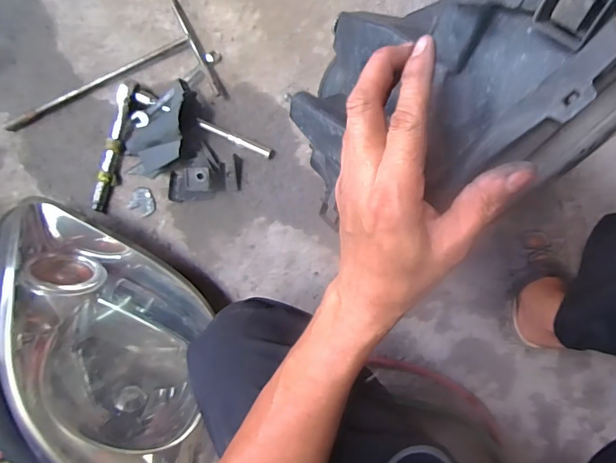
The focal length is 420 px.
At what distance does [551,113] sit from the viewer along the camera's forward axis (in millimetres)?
204

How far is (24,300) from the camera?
50.9 cm

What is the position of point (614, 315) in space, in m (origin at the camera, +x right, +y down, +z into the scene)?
(0.335, 0.092, 0.426)

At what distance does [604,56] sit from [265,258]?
0.523 meters

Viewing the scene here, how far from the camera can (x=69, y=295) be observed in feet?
1.750

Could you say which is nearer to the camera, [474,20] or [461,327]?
[474,20]

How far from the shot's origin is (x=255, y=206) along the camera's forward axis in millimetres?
648

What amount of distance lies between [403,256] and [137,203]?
20.20 inches

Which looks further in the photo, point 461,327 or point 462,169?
point 461,327

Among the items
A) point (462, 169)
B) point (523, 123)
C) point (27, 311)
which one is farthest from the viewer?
point (27, 311)

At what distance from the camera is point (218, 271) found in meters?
0.650

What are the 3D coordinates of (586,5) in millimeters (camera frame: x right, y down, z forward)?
(127, -102, 185)

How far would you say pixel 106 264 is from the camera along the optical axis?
600 mm

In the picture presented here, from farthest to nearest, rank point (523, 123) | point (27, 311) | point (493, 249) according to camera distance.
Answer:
point (493, 249)
point (27, 311)
point (523, 123)

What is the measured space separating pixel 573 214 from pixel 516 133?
0.503 meters

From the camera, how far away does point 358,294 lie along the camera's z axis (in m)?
0.268

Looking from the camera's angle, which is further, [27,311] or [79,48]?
[79,48]

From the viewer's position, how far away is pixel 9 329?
0.471 metres

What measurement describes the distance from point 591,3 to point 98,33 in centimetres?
63.8

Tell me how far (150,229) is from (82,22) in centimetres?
30.6

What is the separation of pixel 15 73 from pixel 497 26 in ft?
2.159

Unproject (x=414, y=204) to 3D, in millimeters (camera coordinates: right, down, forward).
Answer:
(59, -14, 224)

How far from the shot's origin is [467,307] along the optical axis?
0.649 m
